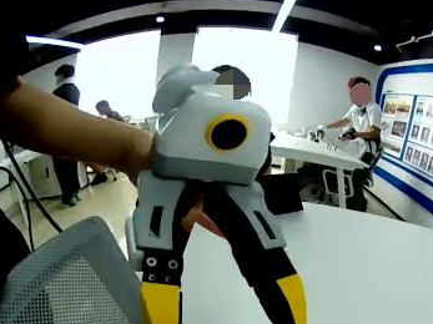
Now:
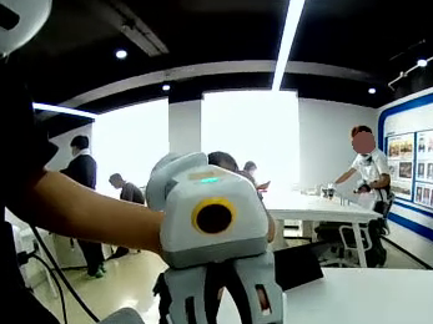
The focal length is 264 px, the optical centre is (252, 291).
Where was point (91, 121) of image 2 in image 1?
[77, 51]
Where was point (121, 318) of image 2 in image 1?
[88, 227]
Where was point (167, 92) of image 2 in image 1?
[161, 24]
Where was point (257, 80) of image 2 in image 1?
[257, 19]
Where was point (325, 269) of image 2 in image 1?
[306, 204]
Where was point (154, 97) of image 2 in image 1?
[146, 28]
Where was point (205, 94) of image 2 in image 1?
[200, 28]
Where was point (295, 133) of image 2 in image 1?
[289, 75]
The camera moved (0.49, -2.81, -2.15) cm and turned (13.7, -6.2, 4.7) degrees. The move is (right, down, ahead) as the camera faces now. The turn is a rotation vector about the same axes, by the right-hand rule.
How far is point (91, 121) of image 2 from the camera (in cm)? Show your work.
Same point in image 1: (77, 51)
Lens distortion: too large to triangulate
Depth by eye ≈ 368.3 cm
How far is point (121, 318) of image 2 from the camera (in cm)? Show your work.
Same point in image 1: (88, 227)
Lens distortion: too large to triangulate
Depth by eye ≈ 29.1 cm
